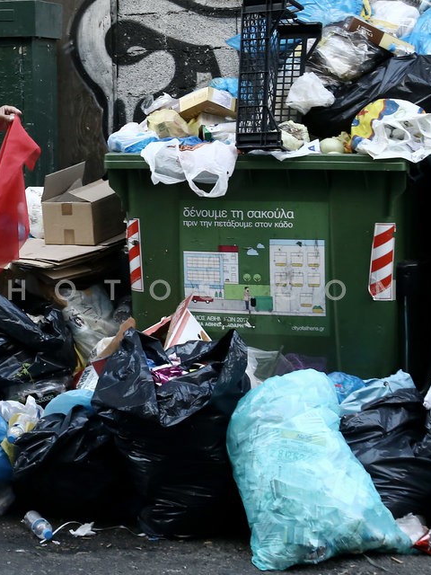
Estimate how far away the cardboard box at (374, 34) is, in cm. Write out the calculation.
Edge pixels: (345, 20), (411, 54)
Physical size ≈ 35.3 cm
Apparent size = √((411 - 345)² + (54 - 20)²) = 74 px
Focal length ≈ 1040 px
Depth = focal length × physical size / apparent size = 1040 × 35.3 / 74 = 496.1 cm
